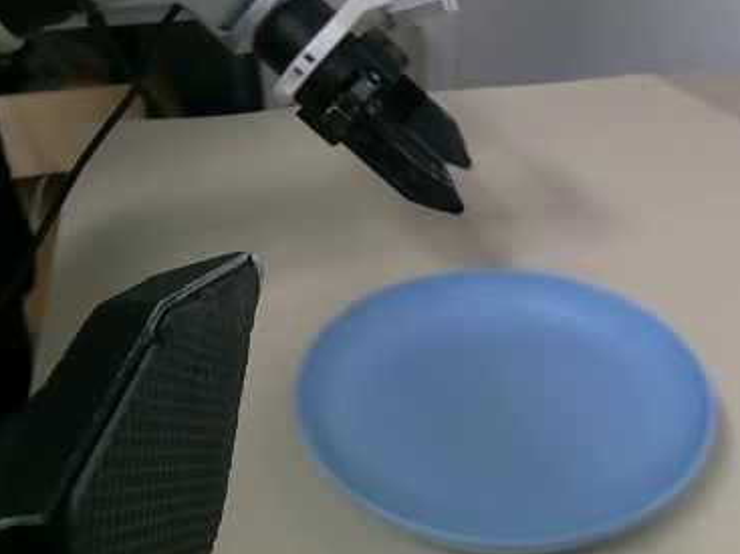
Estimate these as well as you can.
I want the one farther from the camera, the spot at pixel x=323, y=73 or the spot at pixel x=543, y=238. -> The spot at pixel x=543, y=238
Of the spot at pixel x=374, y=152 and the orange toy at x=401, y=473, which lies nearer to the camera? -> Not in frame
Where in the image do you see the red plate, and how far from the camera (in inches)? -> No red plate in view
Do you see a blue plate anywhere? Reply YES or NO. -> YES
